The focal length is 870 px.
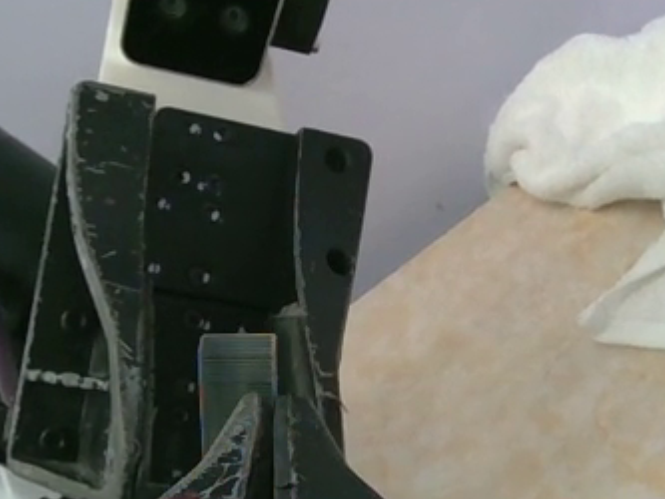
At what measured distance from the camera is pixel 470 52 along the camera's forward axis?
0.720 meters

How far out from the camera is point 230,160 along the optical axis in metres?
0.234

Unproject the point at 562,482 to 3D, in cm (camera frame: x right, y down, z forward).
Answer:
(11.9, 12.1, 44.4)

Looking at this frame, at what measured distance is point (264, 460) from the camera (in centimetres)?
11.3

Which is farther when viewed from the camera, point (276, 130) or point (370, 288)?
point (370, 288)

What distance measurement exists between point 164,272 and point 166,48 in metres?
0.070

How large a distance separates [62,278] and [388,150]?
21.42 inches

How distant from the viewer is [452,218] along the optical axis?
0.770 m

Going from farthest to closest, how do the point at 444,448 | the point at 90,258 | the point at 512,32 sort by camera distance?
the point at 512,32, the point at 444,448, the point at 90,258

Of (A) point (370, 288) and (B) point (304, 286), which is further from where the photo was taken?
(A) point (370, 288)

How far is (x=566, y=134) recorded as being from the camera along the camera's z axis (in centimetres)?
63.9

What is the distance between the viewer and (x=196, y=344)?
0.220 meters

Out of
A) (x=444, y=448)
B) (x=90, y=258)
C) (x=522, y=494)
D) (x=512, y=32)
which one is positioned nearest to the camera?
(x=90, y=258)

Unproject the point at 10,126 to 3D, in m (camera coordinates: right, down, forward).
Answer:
(-0.252, -0.096, 0.673)

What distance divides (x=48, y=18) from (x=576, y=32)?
0.422 m

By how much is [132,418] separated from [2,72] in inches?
22.13

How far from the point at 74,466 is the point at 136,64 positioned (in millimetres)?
116

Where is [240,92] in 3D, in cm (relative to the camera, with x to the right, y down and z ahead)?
(-2.8, -4.6, 26.0)

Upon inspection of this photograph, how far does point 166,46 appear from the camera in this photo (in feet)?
0.820

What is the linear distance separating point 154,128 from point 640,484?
1.004 feet

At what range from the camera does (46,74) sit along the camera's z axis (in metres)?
0.665

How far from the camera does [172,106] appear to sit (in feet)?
0.822

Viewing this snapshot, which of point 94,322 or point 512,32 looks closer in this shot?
point 94,322
